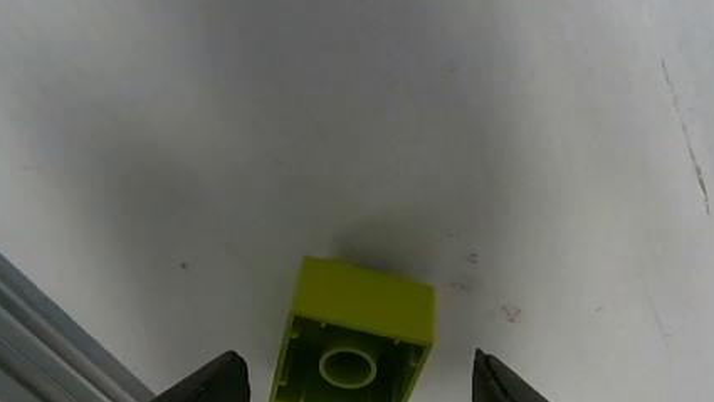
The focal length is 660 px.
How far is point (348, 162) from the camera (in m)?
0.141
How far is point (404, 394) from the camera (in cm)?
15.2
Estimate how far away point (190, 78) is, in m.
0.131
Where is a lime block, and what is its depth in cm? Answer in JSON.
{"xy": [350, 369], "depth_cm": 15.4}
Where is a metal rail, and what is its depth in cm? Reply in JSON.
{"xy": [19, 359], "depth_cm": 18.9}
